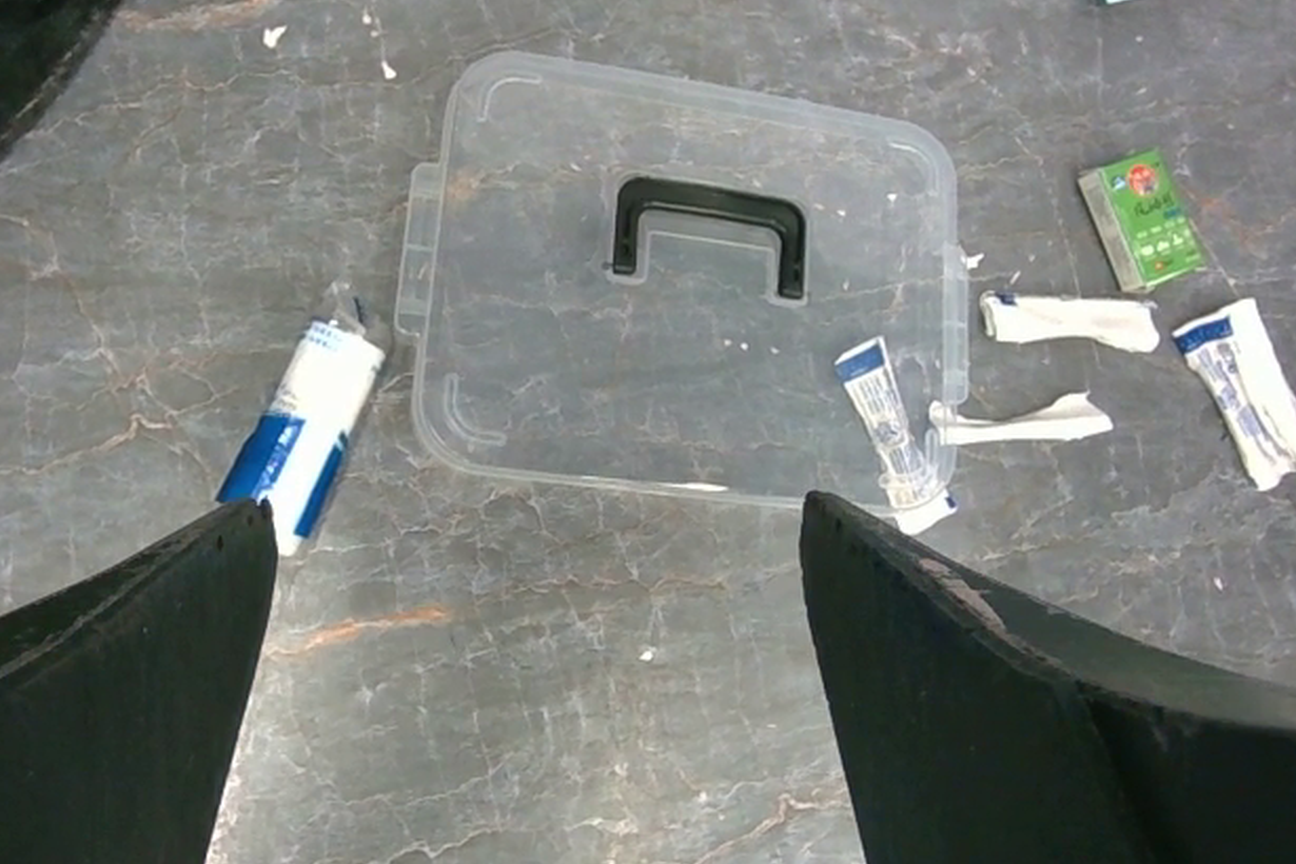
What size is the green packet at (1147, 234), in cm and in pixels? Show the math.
True size ≈ 5.8 cm
Endpoints: (1117, 162), (1167, 280)
Size in pixels = sqrt((1167 - 1117)^2 + (280 - 162)^2) = 128 px
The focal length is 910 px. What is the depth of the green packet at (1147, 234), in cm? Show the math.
Distance from the camera = focal length * true size / size in pixels = 910 * 5.8 / 128 = 41.2 cm
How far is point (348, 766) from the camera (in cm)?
33.2
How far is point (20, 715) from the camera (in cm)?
7.6
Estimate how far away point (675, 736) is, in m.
0.354
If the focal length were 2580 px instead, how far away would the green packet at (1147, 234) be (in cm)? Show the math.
Distance from the camera = focal length * true size / size in pixels = 2580 * 5.8 / 128 = 116.9 cm
